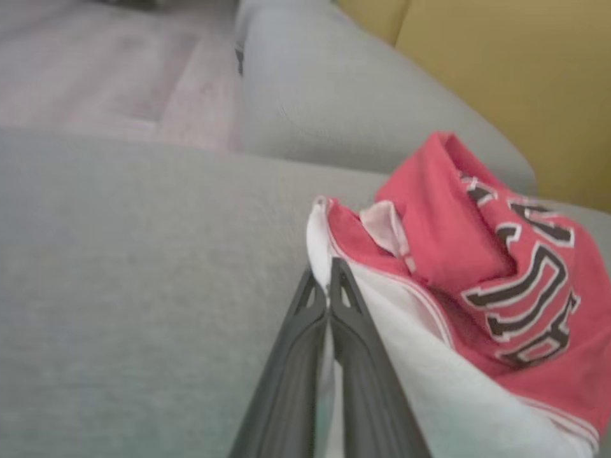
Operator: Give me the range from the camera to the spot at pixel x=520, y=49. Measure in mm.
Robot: 721 millimeters.
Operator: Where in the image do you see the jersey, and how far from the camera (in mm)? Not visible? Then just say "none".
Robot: x=491, y=254, 135 millimeters
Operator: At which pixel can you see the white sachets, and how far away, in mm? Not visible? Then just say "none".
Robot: none
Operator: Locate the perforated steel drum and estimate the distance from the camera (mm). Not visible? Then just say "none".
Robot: none
